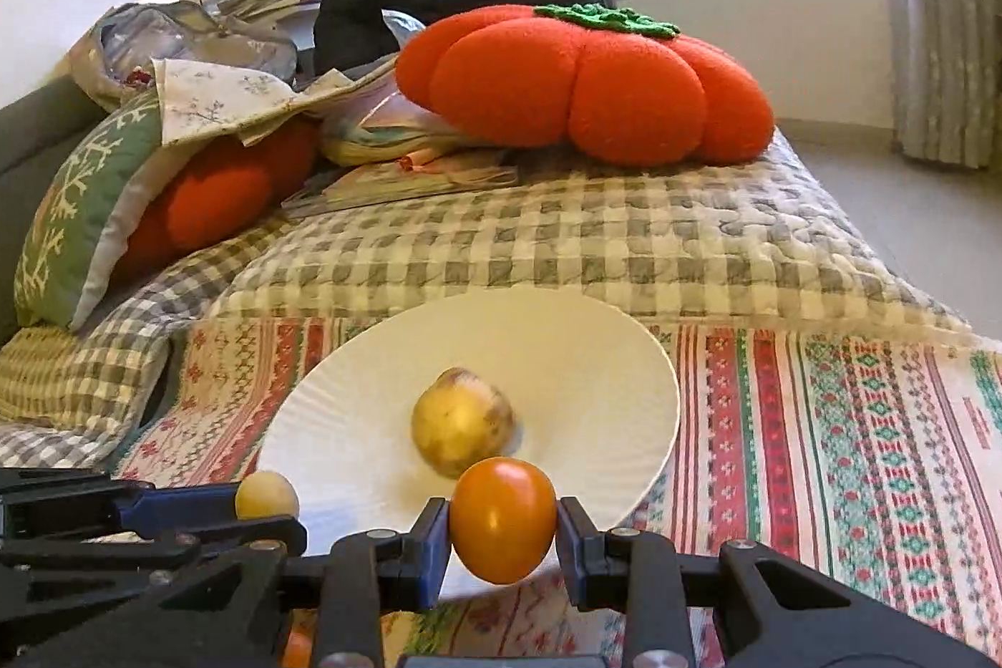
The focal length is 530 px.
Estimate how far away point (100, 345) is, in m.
0.40
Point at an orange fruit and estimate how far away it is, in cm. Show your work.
Pixel: (504, 505)
Endpoints: (491, 582), (512, 459)
Span in pixels = √((512 − 491)² + (582 − 459)²) = 125 px
Physical span ≈ 3.3 cm
Depth = focal length × physical span / span in pixels = 530 × 3.3 / 125 = 14.0 cm
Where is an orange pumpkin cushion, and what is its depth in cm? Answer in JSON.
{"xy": [615, 82], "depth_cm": 35.7}
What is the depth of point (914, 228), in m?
1.16
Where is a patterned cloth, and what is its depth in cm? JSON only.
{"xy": [917, 473], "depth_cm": 21.4}
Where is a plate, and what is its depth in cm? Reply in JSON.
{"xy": [587, 382], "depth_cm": 28.1}
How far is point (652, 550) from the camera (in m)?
0.09
